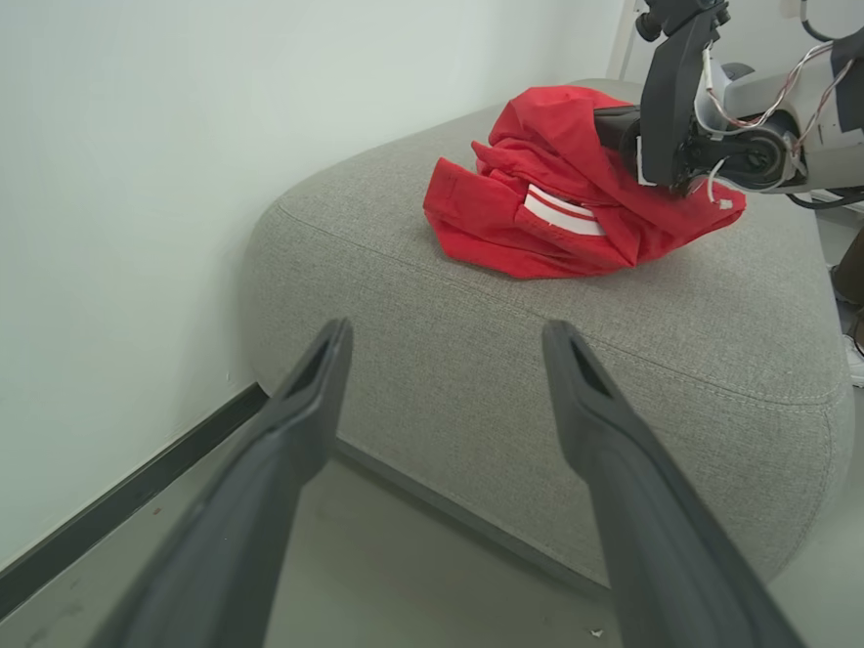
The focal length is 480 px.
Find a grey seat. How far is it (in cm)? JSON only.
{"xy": [699, 335], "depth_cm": 34.5}
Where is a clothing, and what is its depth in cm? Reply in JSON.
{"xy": [562, 190], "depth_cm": 34.6}
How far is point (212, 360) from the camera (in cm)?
54.8
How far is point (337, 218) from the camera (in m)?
0.429
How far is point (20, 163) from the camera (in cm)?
31.7
